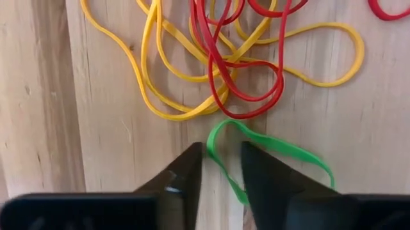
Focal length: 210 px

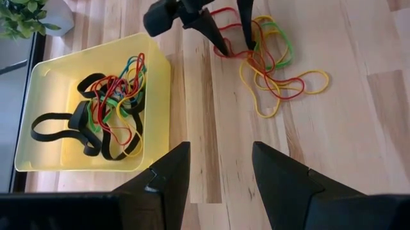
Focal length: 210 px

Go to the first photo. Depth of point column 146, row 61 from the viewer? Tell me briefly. 9.6 centimetres from the camera.
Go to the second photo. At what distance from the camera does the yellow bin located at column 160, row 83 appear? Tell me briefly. It's roughly 29.2 centimetres from the lens.
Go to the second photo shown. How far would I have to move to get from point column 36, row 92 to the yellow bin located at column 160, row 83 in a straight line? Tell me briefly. Straight line: 25.1 centimetres.
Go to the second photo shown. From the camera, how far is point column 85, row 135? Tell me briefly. Approximately 35.2 centimetres.
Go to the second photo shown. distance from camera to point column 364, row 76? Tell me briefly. I'd estimate 22.8 centimetres.
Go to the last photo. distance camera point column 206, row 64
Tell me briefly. Looks like 30.8 centimetres.
